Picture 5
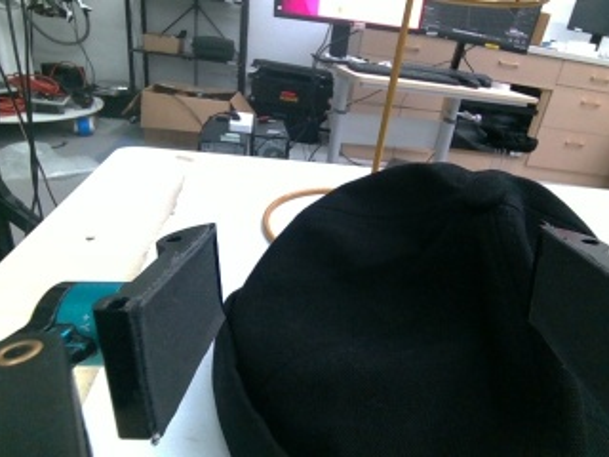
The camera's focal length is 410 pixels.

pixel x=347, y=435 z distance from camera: 13 cm
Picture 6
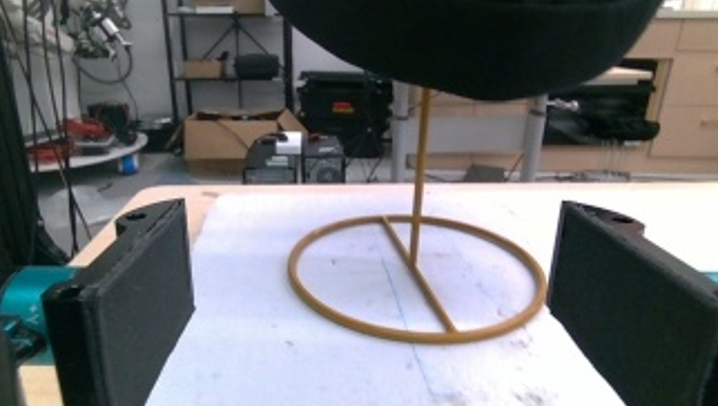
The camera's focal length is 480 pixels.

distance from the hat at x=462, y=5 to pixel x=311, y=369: 16 cm
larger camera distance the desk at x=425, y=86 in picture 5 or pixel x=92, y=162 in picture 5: Pixel x=92, y=162 in picture 5
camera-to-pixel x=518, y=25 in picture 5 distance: 178 cm
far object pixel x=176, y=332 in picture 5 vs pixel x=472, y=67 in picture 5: Pixel x=472, y=67 in picture 5
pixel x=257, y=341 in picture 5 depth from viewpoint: 17 cm
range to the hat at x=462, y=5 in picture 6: 16 cm
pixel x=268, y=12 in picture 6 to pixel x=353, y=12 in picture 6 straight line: 294 cm
